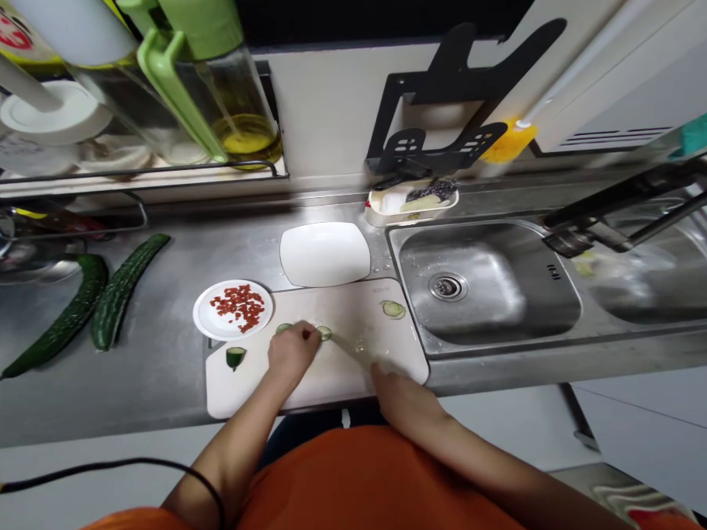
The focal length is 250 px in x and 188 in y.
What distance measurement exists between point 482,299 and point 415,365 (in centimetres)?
37.9

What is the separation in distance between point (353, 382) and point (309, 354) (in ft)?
0.428

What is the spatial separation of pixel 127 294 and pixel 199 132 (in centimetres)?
48.1

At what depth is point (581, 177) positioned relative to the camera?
0.637 m

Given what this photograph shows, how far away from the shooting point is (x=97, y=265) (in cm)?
45.2

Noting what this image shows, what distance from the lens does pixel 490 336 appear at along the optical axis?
27.82 inches

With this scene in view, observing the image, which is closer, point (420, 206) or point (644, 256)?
point (420, 206)

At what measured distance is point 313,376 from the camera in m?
0.447

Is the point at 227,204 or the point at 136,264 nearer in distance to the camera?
the point at 136,264

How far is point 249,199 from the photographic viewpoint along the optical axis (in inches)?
20.97

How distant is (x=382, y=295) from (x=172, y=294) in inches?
16.83

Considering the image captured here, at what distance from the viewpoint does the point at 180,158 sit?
0.262 meters

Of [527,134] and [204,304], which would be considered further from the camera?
[204,304]

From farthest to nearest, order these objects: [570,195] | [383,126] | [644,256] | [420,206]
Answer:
[644,256], [570,195], [420,206], [383,126]

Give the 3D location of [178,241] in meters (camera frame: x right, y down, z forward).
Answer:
(-0.395, -0.070, 0.514)

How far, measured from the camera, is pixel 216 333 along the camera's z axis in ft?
1.417

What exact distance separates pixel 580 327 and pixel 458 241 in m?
0.348

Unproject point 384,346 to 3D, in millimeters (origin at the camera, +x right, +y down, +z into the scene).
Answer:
(55, 203, 481)

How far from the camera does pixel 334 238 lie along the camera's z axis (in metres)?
0.511

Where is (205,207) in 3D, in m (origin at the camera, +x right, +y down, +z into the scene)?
(-0.353, -0.180, 0.545)

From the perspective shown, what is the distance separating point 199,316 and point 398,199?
1.619 ft

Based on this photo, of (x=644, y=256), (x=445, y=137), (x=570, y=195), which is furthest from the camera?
(x=644, y=256)

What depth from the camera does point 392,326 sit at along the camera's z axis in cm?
48.4
